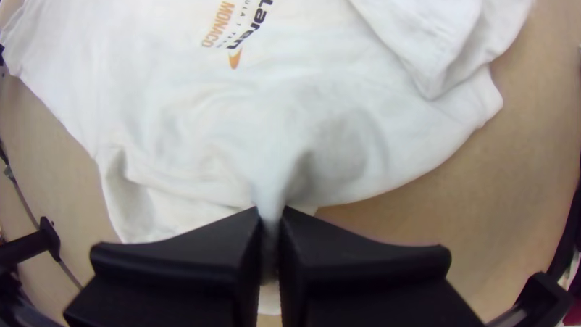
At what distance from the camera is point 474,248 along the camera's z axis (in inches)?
5.76

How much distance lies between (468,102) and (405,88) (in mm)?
44

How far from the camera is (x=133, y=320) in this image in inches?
1.10

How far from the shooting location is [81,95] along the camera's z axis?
0.509ft

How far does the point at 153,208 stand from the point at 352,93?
142 mm

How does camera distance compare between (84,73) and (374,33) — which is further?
(84,73)

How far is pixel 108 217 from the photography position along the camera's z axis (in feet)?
0.57

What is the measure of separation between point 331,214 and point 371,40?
0.11m

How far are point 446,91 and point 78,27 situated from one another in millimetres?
321

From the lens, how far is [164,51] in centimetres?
14.0

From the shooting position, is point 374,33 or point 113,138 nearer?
point 374,33

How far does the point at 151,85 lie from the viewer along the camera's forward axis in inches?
5.65

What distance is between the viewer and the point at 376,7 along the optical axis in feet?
0.36

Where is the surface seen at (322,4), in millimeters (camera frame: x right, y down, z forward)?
(21, -93, 125)

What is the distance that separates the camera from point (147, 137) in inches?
5.54

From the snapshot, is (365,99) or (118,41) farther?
(118,41)

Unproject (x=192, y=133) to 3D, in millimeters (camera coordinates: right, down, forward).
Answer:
(-56, -17, 135)

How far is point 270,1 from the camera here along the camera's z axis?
131 millimetres

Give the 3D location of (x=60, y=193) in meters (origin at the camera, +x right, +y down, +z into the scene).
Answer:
(-0.246, 0.039, 0.181)

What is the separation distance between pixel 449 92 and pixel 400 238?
0.10m

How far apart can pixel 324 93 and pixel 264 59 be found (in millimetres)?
40
